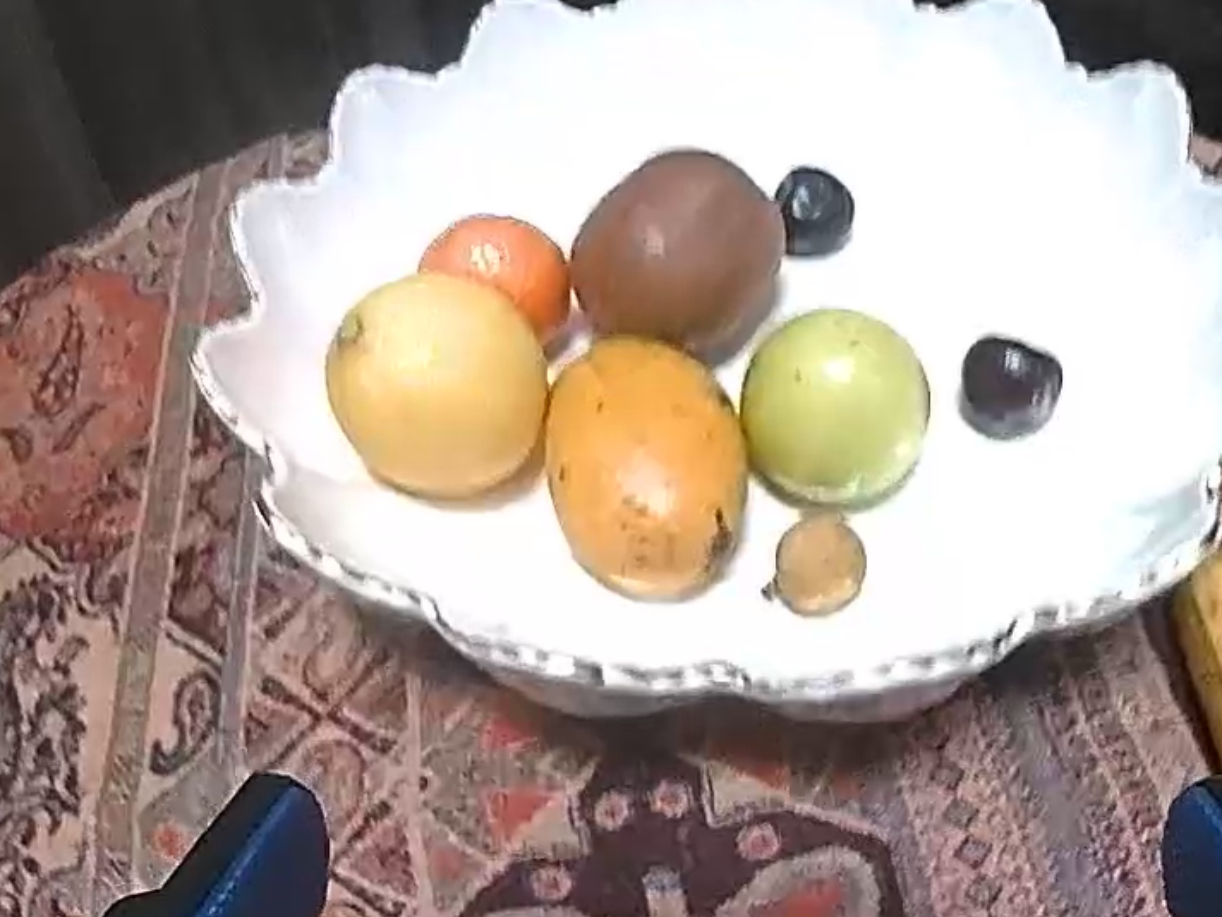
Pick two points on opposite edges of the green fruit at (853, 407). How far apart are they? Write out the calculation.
Physical size ≈ 4.7 cm
Edge pixels: (740, 407), (929, 407)
Apparent size = 929 − 740 = 189 px
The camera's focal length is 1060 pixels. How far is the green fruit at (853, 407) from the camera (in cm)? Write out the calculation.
Distance from the camera = focal length × physical size ÷ apparent size = 1060 × 4.7 ÷ 189 = 26.4 cm
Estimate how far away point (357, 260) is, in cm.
29.7
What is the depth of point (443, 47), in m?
0.607
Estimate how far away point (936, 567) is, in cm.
26.3
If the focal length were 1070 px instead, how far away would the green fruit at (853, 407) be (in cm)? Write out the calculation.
Distance from the camera = focal length × physical size ÷ apparent size = 1070 × 4.7 ÷ 189 = 26.6 cm
